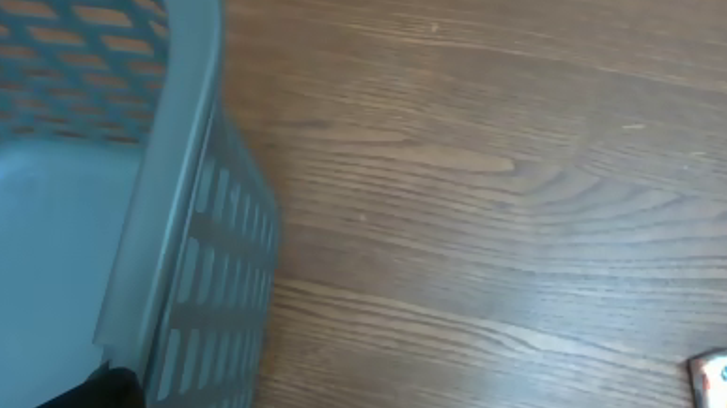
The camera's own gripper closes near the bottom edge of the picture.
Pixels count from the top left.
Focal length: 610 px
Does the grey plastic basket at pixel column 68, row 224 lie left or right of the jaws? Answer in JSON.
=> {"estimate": "left"}
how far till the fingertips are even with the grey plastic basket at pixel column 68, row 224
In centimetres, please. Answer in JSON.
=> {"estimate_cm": 30.1}
